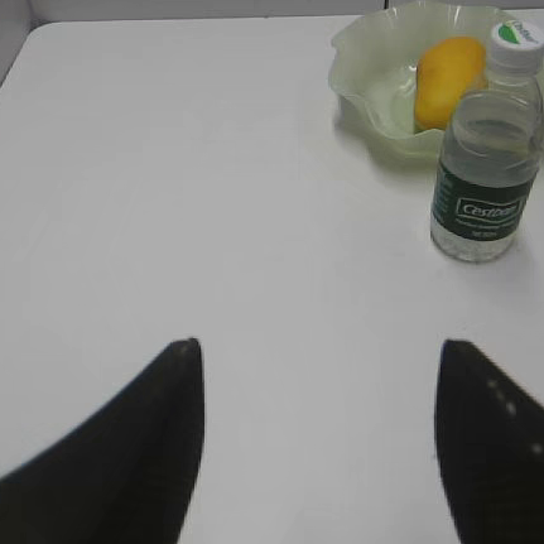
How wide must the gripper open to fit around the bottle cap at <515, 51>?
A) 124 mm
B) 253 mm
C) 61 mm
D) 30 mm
D

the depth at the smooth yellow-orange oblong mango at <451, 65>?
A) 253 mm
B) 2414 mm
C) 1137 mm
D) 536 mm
D

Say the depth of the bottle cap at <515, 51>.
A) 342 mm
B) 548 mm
A

